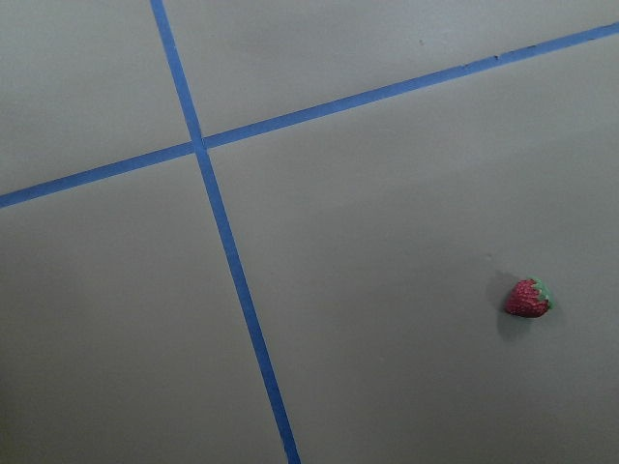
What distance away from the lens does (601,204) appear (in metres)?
0.390

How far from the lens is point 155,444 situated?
360mm

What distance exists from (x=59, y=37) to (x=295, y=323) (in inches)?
12.04

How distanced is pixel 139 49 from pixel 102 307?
214 mm

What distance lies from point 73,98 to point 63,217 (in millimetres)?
99

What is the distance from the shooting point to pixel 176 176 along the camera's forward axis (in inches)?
14.55

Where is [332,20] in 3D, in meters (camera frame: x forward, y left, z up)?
(0.383, -0.019, 0.182)

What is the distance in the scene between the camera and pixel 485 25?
15.38 inches

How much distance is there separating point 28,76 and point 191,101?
5.27 inches

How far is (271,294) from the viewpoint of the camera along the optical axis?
370 mm

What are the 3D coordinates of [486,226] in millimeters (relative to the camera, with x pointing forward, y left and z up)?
(383, -151, 7)

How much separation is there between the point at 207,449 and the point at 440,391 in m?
0.196

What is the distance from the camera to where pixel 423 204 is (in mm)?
381

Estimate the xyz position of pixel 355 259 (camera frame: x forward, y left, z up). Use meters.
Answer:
(0.376, -0.038, -0.021)

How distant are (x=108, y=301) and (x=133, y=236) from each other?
0.183 feet

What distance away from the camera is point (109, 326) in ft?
1.186

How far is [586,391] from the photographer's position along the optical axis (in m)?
0.383

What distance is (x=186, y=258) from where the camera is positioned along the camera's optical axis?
367mm
